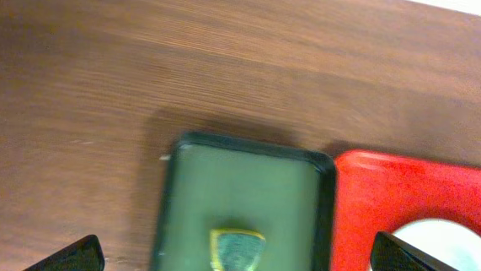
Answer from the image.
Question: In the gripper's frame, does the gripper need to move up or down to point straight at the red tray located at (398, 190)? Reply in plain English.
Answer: In the tool frame, the vertical direction toward the red tray located at (398, 190) is down.

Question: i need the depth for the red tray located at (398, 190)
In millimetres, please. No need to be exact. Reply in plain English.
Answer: Depth: 351 millimeters.

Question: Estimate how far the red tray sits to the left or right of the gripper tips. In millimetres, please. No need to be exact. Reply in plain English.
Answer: 206 millimeters right, roughly.

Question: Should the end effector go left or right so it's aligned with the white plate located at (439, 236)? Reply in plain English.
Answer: Looks like right.

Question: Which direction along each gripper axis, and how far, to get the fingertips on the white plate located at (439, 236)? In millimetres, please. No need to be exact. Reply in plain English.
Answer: The gripper should go 251 millimeters right, 173 millimeters down and 188 millimeters forward.

